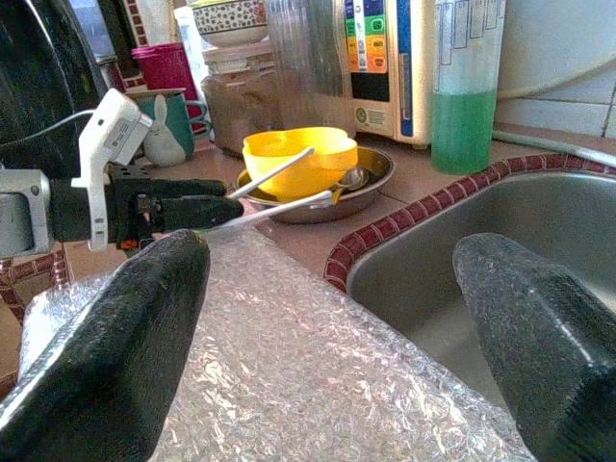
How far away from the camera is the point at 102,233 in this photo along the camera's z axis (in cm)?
28.8

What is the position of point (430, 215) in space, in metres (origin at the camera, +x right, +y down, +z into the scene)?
(0.115, -0.010, 0.370)

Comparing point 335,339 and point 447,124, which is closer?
point 335,339

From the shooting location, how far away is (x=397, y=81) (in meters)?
0.436

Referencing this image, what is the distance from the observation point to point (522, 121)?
20.24 inches

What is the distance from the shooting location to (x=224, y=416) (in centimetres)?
17.2

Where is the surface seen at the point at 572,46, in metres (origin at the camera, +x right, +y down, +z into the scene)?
(0.297, -0.201, 0.440)

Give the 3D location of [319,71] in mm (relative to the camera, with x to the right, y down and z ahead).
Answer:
(13, -192, 489)

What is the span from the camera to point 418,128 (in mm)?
437

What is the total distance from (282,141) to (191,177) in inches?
6.25

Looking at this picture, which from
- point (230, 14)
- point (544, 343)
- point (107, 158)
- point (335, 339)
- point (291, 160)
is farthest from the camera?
point (230, 14)

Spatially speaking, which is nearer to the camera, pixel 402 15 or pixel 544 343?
pixel 544 343

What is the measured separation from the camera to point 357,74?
486mm

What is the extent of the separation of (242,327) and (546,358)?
0.179 metres

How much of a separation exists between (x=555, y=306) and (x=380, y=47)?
432mm

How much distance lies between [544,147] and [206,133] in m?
0.461

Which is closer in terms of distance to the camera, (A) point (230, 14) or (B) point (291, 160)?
(B) point (291, 160)

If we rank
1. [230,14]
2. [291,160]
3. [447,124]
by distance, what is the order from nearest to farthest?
[291,160] → [447,124] → [230,14]

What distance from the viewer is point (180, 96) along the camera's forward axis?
555 mm

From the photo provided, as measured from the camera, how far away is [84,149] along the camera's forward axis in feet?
0.895

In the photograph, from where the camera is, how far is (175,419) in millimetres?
175

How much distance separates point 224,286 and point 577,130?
1.491 ft
